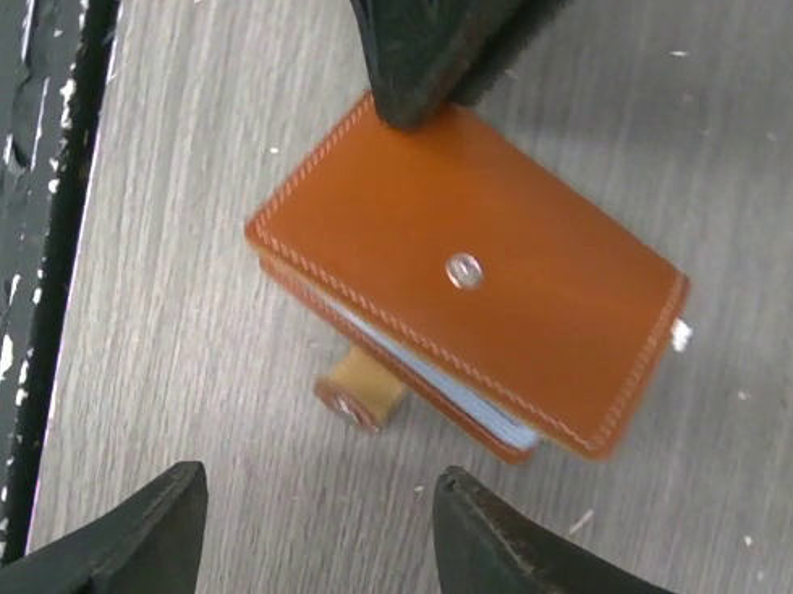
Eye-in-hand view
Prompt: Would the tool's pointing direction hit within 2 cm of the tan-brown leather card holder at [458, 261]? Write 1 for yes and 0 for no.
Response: 0

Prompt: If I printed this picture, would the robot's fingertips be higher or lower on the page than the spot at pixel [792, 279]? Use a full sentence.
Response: In the picture, the robot's fingertips appear lower than the spot at pixel [792, 279].

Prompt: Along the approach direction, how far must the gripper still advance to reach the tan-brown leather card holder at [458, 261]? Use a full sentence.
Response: Looking down the gripper's axis, the fingertips are behind the tan-brown leather card holder at [458, 261] by 2.2 in.

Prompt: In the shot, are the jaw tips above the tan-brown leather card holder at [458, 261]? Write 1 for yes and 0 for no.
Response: 0.

